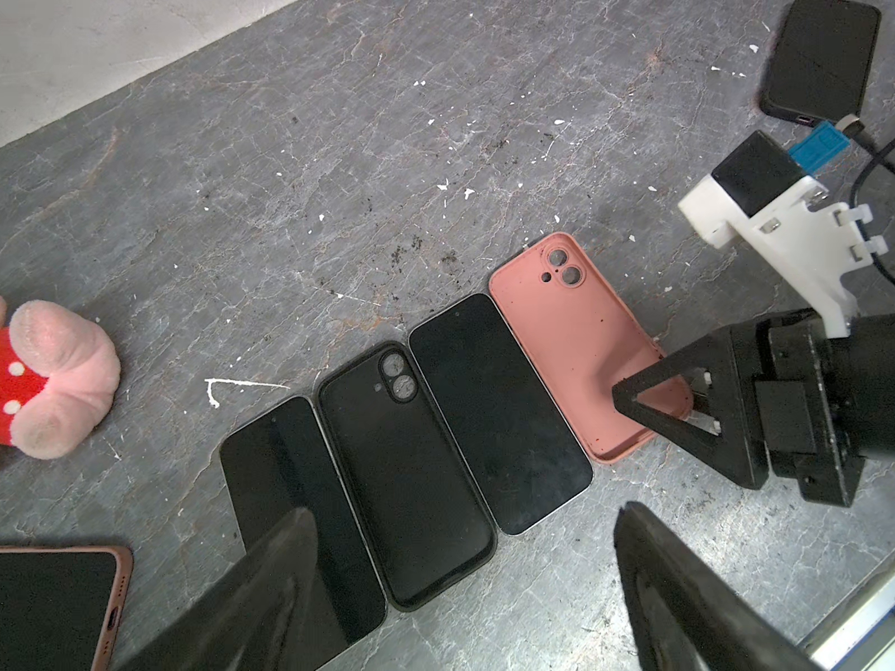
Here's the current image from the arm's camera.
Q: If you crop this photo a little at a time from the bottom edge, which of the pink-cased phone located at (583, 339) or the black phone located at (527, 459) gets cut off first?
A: The black phone
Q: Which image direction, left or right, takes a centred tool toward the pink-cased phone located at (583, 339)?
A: Right
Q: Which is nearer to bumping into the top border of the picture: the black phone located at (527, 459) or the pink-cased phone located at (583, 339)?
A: The pink-cased phone
